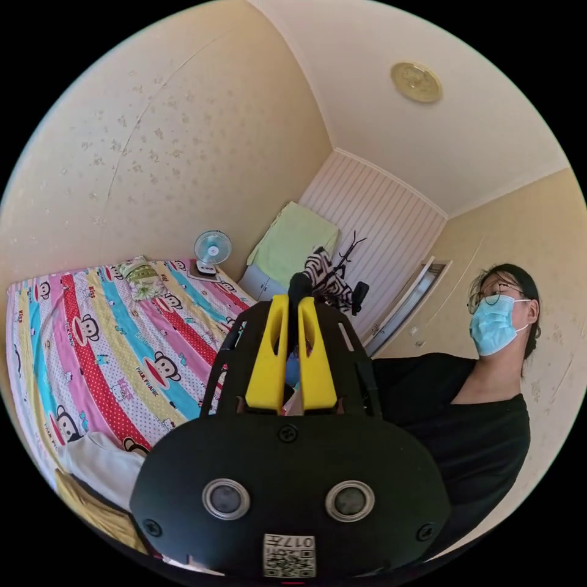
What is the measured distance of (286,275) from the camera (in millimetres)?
2488

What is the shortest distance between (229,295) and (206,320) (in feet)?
1.53

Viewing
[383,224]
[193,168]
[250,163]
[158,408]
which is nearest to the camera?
[158,408]

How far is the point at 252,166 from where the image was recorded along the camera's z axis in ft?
4.95

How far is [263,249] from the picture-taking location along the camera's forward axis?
2.56 metres

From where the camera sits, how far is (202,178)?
1.18m

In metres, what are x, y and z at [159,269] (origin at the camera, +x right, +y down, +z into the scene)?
(-1.237, -0.270, 1.243)

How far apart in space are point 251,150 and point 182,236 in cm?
111.6

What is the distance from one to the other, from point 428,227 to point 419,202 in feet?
1.33

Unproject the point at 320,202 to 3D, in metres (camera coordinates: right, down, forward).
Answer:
(0.373, -1.574, 2.506)

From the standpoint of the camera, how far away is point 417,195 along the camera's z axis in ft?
6.49

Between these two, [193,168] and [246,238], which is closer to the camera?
[193,168]

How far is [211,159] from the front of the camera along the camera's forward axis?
3.608 feet

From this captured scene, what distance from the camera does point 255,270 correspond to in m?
2.65

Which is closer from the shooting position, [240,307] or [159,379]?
[159,379]

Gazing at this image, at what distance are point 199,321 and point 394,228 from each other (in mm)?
2696

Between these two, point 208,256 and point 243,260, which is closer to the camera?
point 208,256

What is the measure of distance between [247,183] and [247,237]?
81.8 cm

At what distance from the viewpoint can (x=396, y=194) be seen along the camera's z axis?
209.2 cm

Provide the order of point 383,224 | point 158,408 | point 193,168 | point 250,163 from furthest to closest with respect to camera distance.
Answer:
point 383,224
point 250,163
point 193,168
point 158,408

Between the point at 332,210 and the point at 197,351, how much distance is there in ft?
8.48

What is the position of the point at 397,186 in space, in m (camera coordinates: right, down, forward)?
(1.561, -1.751, 2.060)

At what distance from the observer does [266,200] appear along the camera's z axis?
209.1 cm
